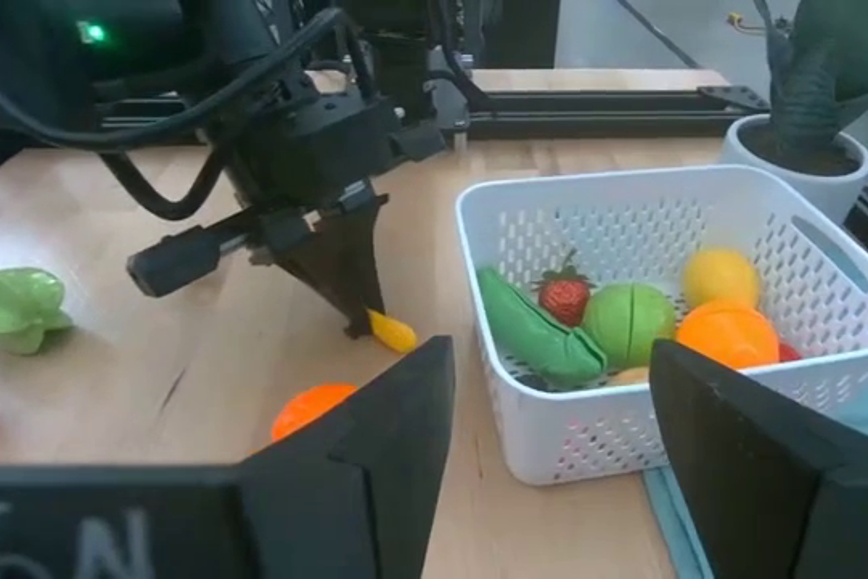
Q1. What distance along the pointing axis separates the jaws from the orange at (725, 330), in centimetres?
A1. around 14.6 cm

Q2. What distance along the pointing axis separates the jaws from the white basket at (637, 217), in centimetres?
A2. around 22.3 cm

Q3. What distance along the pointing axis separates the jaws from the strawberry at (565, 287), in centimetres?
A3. around 19.3 cm

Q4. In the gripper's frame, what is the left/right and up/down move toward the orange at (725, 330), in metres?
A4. right: 0.104 m and down: 0.059 m

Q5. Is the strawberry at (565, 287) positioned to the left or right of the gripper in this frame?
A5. right

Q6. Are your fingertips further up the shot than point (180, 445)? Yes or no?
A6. yes

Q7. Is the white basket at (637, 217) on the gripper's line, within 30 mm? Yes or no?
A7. no

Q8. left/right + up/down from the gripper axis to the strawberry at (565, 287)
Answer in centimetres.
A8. right: 2.6 cm and down: 5.4 cm

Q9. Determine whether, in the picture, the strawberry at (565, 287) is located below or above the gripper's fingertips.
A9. above

